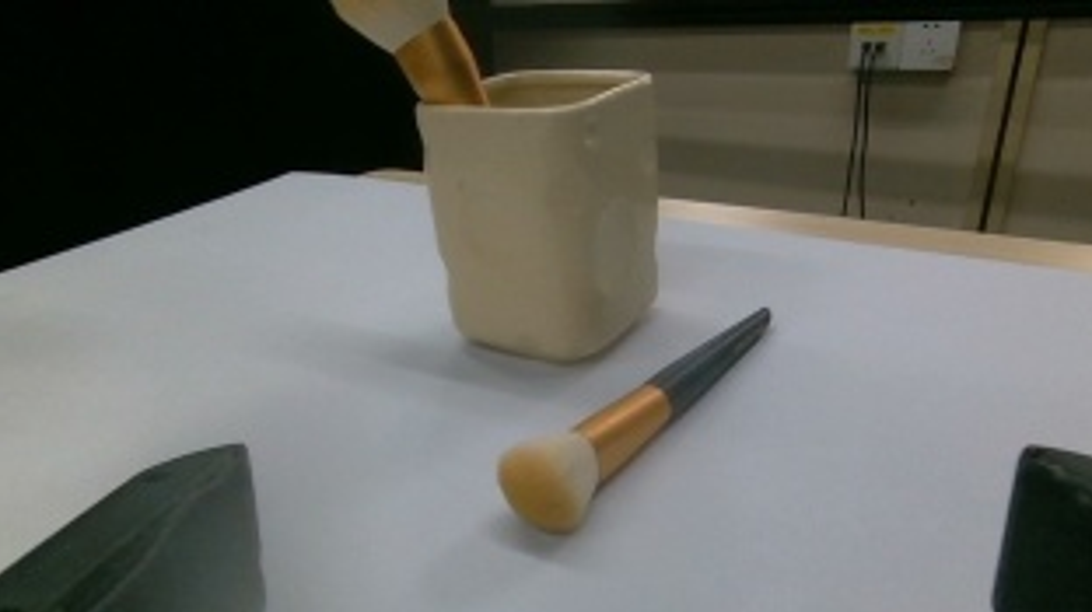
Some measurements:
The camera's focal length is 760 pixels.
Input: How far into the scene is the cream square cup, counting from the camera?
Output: 292 mm.
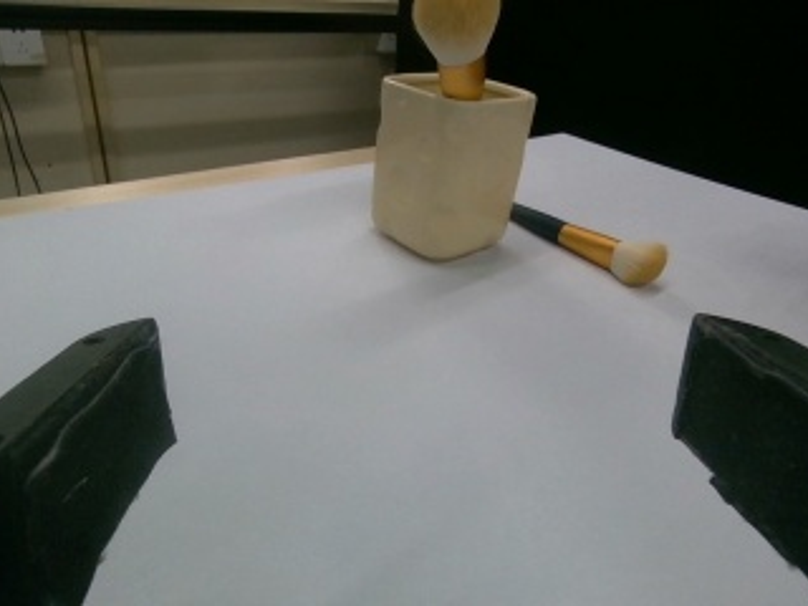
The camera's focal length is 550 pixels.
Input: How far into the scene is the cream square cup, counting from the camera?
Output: 335 mm.
